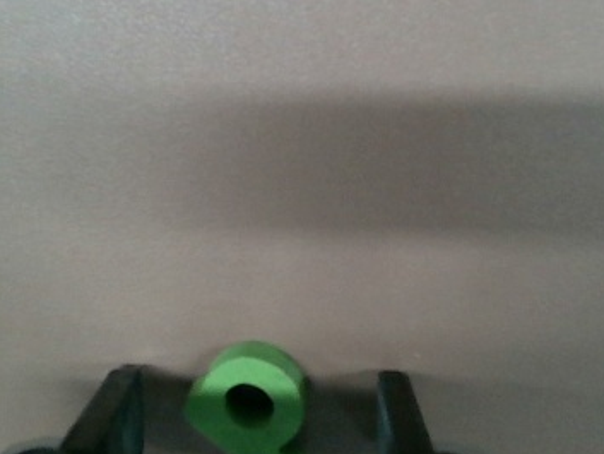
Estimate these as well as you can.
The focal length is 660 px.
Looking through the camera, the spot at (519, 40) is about 13.5 centimetres away.
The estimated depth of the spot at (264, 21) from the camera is 13.7 centimetres.
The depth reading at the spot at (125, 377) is 15.4 centimetres.
